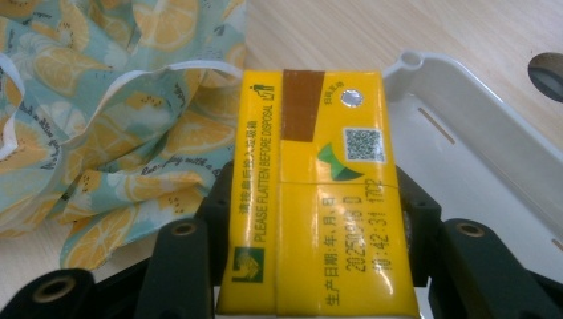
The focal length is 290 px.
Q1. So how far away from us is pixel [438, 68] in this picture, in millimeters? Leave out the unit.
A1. 192

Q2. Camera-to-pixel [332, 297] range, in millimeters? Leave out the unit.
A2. 62

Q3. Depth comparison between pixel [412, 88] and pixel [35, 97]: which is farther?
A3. pixel [412, 88]

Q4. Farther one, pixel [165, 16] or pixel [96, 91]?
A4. pixel [165, 16]

